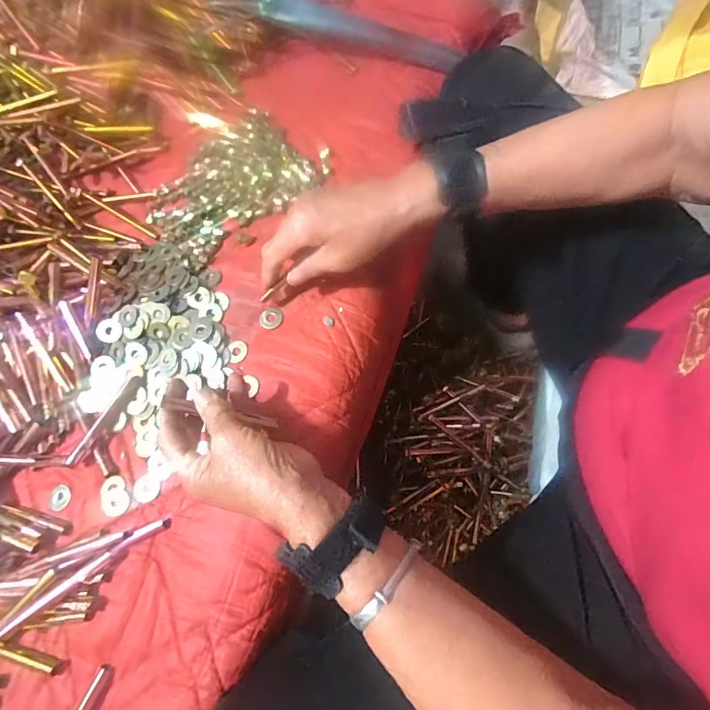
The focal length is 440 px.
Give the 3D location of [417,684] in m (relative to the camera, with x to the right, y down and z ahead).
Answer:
(0.035, 0.185, 0.249)

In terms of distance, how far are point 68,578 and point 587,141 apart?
19.91 inches

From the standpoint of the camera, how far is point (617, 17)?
1.092 m

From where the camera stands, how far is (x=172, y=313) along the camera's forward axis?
426 mm

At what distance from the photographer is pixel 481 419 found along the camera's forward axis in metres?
0.632

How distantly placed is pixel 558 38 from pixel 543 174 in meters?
0.967

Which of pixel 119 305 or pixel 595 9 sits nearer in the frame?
pixel 119 305

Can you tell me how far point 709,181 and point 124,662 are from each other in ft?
1.784

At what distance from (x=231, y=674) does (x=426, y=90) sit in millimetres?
580

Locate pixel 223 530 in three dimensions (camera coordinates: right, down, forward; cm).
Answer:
(-10.6, 14.1, 35.6)

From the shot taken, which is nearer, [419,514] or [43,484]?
[43,484]

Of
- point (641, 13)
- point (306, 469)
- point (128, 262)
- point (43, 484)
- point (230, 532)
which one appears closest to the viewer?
point (306, 469)

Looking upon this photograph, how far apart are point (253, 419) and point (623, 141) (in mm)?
334

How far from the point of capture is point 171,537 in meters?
0.359

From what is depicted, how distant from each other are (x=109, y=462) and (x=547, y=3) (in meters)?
1.261

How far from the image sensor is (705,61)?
0.858 m

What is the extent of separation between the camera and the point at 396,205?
0.337 metres

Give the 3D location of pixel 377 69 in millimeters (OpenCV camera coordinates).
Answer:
(26, -331, 513)

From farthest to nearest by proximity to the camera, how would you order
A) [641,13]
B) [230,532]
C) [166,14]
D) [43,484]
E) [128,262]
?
[641,13]
[166,14]
[128,262]
[43,484]
[230,532]

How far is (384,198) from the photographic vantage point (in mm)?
346

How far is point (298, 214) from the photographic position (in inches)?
13.62

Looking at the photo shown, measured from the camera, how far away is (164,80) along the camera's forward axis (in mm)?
539

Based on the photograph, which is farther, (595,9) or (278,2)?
(595,9)
